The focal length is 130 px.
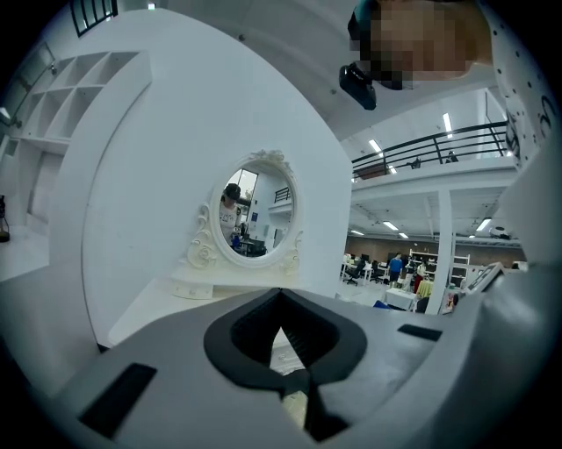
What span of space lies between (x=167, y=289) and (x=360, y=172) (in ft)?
14.128

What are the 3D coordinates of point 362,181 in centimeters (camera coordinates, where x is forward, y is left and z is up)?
(293.7, -207.1, 108.5)

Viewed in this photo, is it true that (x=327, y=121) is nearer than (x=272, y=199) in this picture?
No

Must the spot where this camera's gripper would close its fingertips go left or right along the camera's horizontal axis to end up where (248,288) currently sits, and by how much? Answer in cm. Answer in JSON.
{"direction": "left", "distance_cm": 15.6}

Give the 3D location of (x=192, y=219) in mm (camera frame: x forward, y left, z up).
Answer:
(583, 422, 27)

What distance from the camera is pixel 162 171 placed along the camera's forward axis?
0.498 meters

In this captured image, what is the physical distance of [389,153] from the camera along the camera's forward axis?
2570 millimetres

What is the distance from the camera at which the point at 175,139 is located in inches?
20.10

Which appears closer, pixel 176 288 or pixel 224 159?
pixel 176 288

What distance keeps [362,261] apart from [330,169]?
18.788 ft

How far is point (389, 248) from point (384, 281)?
164.3cm

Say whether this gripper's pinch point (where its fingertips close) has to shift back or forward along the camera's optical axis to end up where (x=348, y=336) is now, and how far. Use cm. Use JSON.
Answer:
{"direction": "back", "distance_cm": 6.8}

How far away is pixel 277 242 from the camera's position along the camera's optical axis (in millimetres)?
829

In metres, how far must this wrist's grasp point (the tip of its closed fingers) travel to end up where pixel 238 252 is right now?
0.640

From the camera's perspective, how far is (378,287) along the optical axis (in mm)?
4726

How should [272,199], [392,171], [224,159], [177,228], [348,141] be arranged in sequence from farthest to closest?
[348,141]
[392,171]
[272,199]
[224,159]
[177,228]

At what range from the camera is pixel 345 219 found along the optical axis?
3.889 feet

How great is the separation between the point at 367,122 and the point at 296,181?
14.547ft

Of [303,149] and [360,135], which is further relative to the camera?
[360,135]

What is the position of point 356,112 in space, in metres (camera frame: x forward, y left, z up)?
(3.038, -2.364, 3.483)

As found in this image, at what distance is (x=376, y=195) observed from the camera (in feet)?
8.716

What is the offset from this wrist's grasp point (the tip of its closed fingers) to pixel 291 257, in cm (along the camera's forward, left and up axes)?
(72.4, -6.6, -15.3)

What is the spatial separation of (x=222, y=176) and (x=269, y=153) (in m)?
0.305

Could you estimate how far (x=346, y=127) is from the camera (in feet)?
11.895

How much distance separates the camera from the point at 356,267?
17.316 feet

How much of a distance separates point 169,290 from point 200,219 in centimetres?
36.4

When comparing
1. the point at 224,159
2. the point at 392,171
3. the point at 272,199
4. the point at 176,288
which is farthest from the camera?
the point at 392,171
